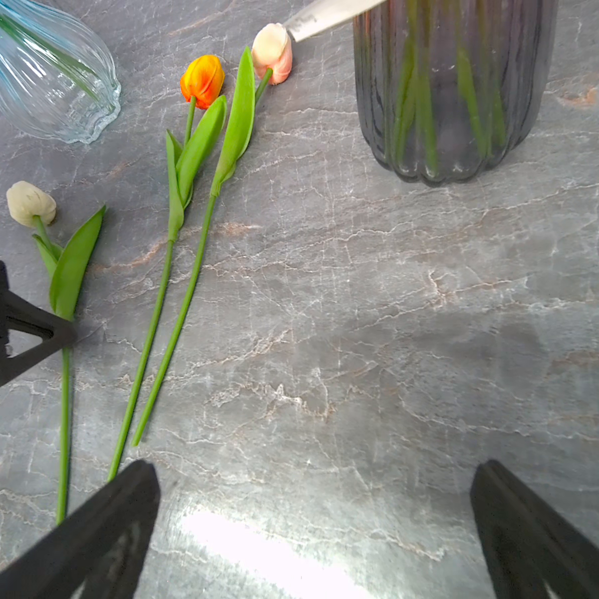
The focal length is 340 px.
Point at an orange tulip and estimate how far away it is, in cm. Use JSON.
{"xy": [200, 84], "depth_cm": 29.3}
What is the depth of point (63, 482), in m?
0.24
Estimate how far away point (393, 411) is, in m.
0.18
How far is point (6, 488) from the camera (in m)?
0.26
